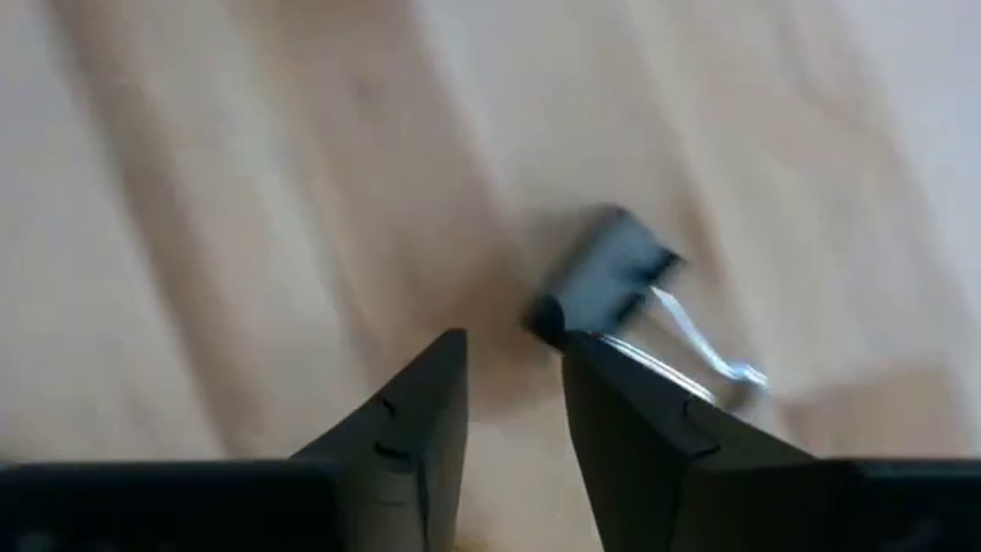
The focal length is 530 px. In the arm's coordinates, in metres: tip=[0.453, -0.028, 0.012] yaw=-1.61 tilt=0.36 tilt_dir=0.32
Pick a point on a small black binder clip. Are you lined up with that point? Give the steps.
Small black binder clip: at (606, 273)
Spot straight below the gripper: (524, 335)
Offset right in the picture: about 0.017 m
Offset up in the picture: about 0.016 m
Picture right, in the arm's axes = (cos(yaw), sin(yaw)) = (cos(-1.61), sin(-1.61)) = (-0.039, -0.999)
Picture up, in the arm's axes = (-sin(yaw), cos(yaw)) = (0.999, -0.039)
Move = offset right * picture right + offset up * picture up = 0.017 * (-0.039, -0.999) + 0.016 * (0.999, -0.039) = (0.015, -0.018) m
Goal = tip + move = (0.453, -0.028) + (0.015, -0.018) = (0.468, -0.046) m
Length of the move = sqrt(0.015^2 + (-0.018)^2) = 0.023 m
Lined up (within 0.02 m)? 0.023 >= 0.02, so no
